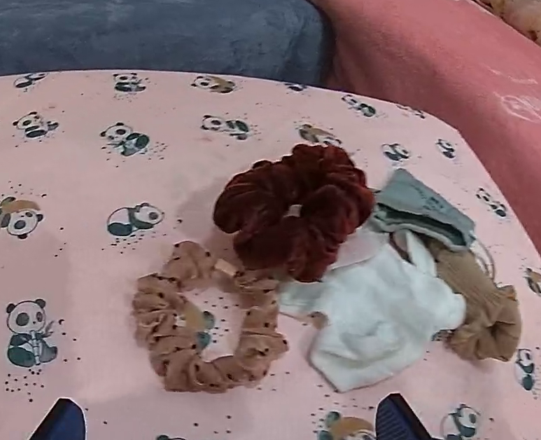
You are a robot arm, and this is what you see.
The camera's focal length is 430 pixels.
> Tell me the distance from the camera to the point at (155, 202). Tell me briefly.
Maybe 24.5 cm.
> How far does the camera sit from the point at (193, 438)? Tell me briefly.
Depth: 16.3 cm.
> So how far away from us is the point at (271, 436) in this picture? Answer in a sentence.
The point at (271, 436) sits about 17.2 cm away.
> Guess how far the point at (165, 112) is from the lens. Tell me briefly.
30.5 cm.
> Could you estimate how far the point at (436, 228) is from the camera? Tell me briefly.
24.8 cm.
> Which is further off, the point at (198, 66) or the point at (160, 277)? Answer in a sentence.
My answer is the point at (198, 66).
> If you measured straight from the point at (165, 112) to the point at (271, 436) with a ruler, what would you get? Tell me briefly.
roughly 23.3 cm
